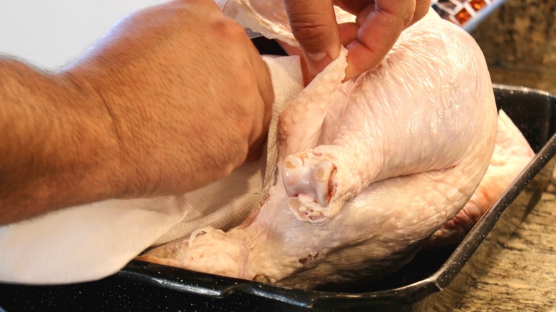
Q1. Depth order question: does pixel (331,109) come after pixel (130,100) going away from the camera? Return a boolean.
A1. true

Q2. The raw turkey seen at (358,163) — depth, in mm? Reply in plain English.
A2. Close to 660 mm.

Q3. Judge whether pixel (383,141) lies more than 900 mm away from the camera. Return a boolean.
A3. false

